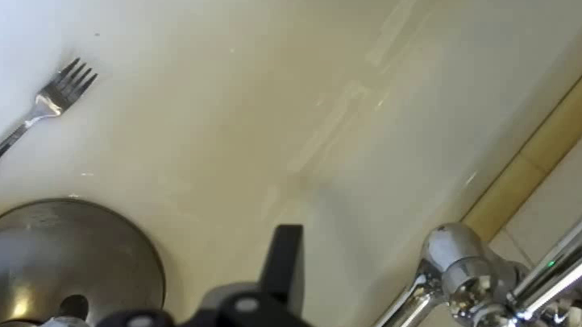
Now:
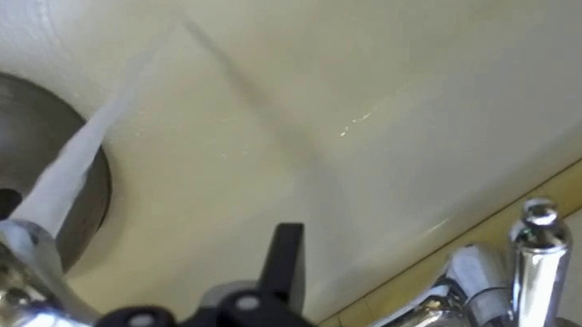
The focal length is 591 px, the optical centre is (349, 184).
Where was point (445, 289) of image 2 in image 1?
[424, 277]
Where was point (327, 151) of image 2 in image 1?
[335, 177]
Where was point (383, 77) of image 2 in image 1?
[362, 98]
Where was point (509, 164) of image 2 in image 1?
[487, 141]
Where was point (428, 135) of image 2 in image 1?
[415, 136]
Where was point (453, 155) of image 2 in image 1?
[439, 148]
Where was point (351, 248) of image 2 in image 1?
[375, 258]
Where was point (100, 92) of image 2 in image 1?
[125, 188]
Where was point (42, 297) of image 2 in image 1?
out of view
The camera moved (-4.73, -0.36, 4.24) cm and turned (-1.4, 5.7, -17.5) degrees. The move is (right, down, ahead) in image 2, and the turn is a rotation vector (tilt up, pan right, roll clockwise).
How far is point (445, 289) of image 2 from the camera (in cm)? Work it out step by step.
Same point in image 1: (424, 277)
Lens distortion: small
Corrected for the turn = (424, 277) rotated by (1.4, -5.7, 17.5) degrees = (337, 271)
Shift in x = 337 - 445 = -108 px
Pixels from centre = 337 - 349 = -12 px
Depth = (focal length * move right - pixels from centre * move ahead) / shift = (591 * (-4.73) - (-12) * 4.24) / (-108) = (-2795.43 - (-50.88)) / (-108) = -2744.55 / (-108) = 25.4 cm
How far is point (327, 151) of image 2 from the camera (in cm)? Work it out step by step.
Same point in image 1: (335, 177)
Lens distortion: small
Corrected for the turn = (335, 177) rotated by (1.4, -5.7, 17.5) degrees = (282, 150)
Shift in x = 282 - 327 = -45 px
Pixels from centre = 282 - 349 = -67 px
Depth = (focal length * move right - pixels from centre * move ahead) / shift = (591 * (-4.73) - (-67) * 4.24) / (-45) = (-2795.43 - (-284.08)) / (-45) = -2511.35 / (-45) = 55.8 cm
